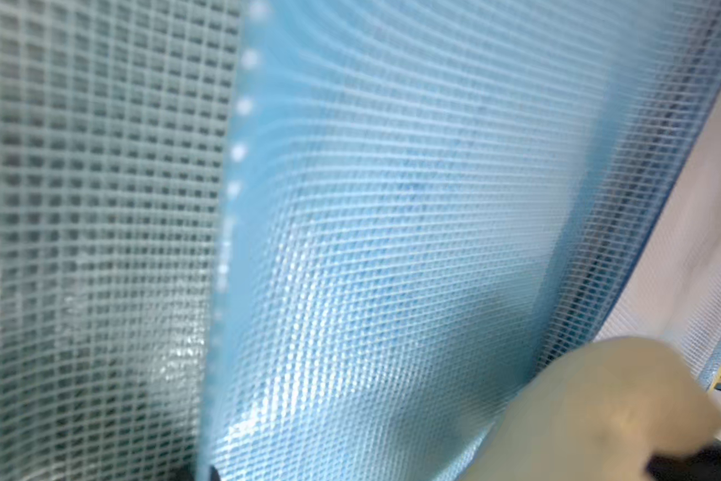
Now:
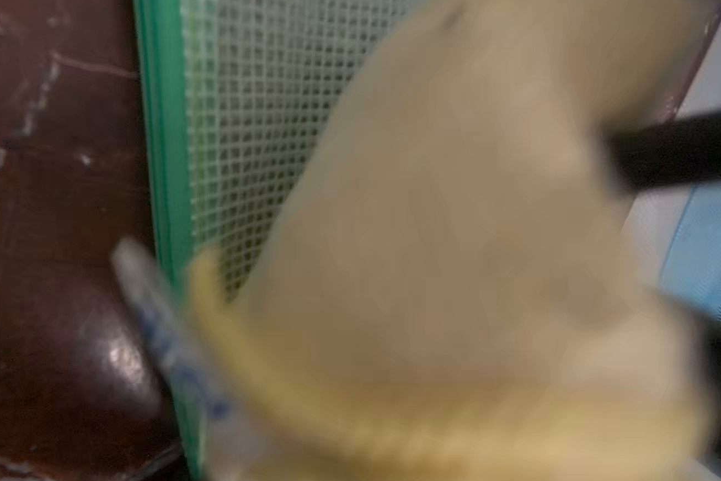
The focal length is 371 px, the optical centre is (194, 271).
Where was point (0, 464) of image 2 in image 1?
out of view
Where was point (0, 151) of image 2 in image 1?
out of view
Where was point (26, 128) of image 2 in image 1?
out of view
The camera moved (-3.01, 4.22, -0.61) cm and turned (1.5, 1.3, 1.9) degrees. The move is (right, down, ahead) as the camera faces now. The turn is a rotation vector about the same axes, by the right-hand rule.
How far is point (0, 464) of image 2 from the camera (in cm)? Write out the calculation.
Same point in image 1: out of view, so can't triangulate
Depth ≈ 7.2 cm
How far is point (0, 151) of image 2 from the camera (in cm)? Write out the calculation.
Same point in image 1: out of view, so can't triangulate
Depth ≈ 6.0 cm
